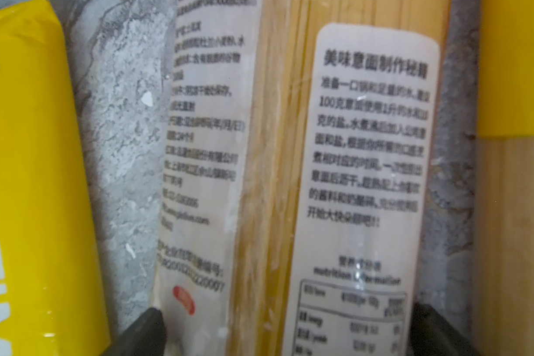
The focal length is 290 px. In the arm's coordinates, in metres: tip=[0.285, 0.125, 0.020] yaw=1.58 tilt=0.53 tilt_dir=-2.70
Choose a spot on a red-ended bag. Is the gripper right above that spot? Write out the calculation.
Red-ended bag: pixel (296, 171)
Where the gripper would land: (292, 324)
Gap right in the image ≈ 0.005 m
Gap up in the image ≈ 0.047 m
Image right, in the arm's axes = (cos(yaw), sin(yaw)) = (cos(1.58), sin(1.58)) = (-0.009, 1.000)
Image up, in the arm's axes = (-sin(yaw), cos(yaw)) = (-1.000, -0.009)
Move = gap right × image right + gap up × image up = 0.005 × (-0.009, 1.000) + 0.047 × (-1.000, -0.009) = (-0.047, 0.005) m
Goal = tip + move = (0.285, 0.125) + (-0.047, 0.005) = (0.238, 0.130) m
Length of the move = √((-0.047)² + 0.005²) = 0.047 m
Lined up (within 0.02 m)? 0.047 ≥ 0.02, so no
